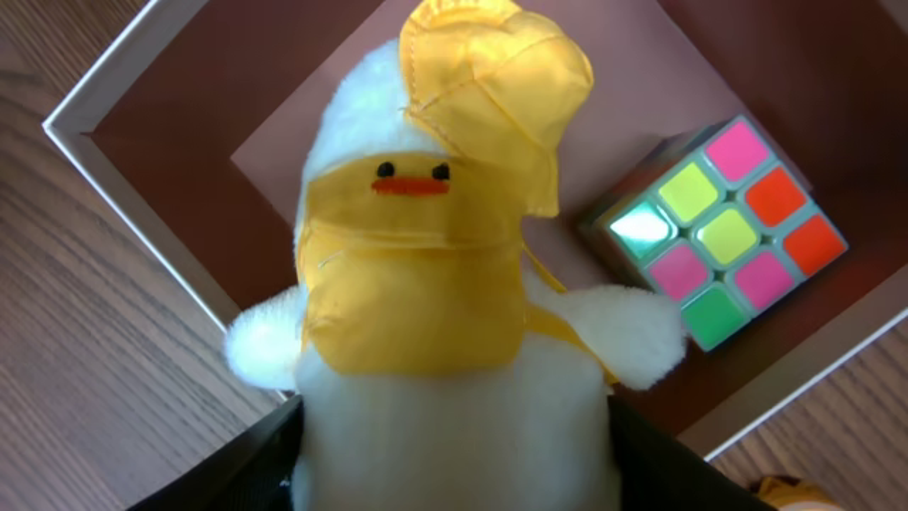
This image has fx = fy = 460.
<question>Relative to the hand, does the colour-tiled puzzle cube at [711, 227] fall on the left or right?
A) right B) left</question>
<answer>A)</answer>
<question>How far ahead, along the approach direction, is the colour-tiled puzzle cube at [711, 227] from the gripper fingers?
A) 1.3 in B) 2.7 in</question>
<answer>B)</answer>
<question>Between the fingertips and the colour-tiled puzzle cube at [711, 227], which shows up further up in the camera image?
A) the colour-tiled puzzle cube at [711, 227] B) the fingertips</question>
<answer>A)</answer>
